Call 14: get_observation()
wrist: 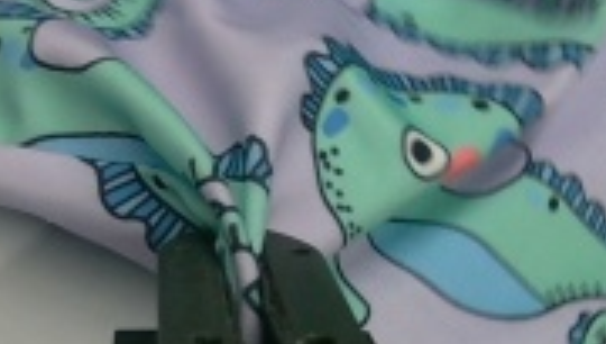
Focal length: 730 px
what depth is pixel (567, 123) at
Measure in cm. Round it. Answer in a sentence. By my estimate, pixel (567, 123) is 18 cm from the camera.
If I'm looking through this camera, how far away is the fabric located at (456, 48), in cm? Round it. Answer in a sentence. Looking through the camera, the fabric located at (456, 48) is about 18 cm away.
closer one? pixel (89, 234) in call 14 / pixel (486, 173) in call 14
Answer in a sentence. Between pixel (89, 234) in call 14 and pixel (486, 173) in call 14, the lens is nearest to pixel (89, 234) in call 14.
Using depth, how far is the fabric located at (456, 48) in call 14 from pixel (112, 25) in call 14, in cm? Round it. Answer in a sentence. The distance of the fabric located at (456, 48) in call 14 from pixel (112, 25) in call 14 is about 8 cm.
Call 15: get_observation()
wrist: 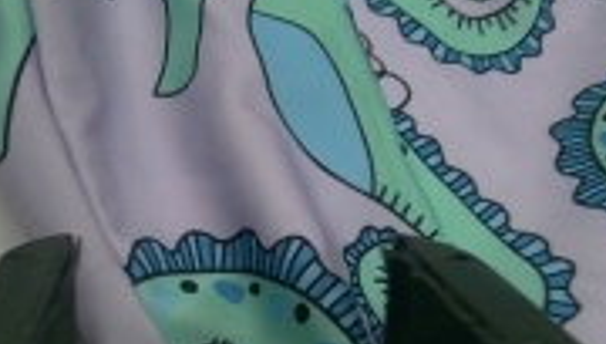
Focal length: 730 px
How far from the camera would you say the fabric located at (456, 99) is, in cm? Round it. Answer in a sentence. The fabric located at (456, 99) has a depth from the camera of 15 cm.
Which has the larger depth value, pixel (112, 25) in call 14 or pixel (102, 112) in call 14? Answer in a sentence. Of pixel (112, 25) in call 14 and pixel (102, 112) in call 14, the one farther from the camera is pixel (112, 25) in call 14.
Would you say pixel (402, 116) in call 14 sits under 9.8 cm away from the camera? no
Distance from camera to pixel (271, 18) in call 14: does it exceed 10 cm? yes
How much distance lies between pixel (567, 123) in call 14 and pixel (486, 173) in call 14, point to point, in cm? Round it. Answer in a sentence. A straight line from pixel (567, 123) in call 14 to pixel (486, 173) in call 14 would be 3 cm long.
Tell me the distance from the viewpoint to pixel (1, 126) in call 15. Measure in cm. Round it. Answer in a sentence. Pixel (1, 126) in call 15 lies at roughly 10 cm from the camera.
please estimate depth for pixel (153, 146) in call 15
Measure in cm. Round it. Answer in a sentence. The camera is separated from pixel (153, 146) in call 15 by 11 cm.
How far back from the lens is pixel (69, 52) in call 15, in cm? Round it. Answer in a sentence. The z-distance from the camera to pixel (69, 52) in call 15 is 11 cm.
